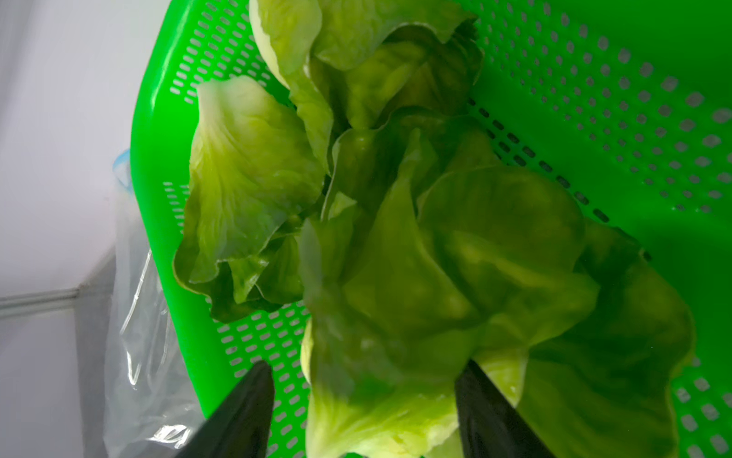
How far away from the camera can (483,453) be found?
77mm

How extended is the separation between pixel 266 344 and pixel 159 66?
0.20 m

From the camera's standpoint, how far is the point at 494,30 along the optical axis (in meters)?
0.14

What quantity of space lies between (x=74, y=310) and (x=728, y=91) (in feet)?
3.02

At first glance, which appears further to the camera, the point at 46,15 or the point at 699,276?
the point at 46,15

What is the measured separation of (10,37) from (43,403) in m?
0.69

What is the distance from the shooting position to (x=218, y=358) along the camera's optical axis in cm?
19.8

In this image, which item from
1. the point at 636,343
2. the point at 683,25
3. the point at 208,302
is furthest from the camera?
the point at 208,302

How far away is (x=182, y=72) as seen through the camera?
225 millimetres

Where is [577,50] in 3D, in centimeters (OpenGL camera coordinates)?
(8.2, 6.5, -11.7)

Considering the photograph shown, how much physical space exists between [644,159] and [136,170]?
12.97 inches

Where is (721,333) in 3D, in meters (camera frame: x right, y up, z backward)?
(0.149, -0.040, -0.135)

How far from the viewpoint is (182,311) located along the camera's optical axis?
0.20 meters

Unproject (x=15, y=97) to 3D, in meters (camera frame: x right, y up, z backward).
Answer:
(-0.321, 0.113, -0.270)

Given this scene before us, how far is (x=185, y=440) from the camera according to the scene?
0.07 metres

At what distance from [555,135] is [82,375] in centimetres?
83.4

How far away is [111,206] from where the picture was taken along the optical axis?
468 millimetres

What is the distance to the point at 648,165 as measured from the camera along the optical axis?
5.33 inches

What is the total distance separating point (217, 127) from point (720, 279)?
262mm

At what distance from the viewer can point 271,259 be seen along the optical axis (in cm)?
16.4

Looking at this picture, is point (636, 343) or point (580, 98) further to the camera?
point (580, 98)

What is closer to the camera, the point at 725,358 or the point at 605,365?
the point at 605,365

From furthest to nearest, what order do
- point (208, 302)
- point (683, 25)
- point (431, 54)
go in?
point (208, 302) > point (431, 54) > point (683, 25)
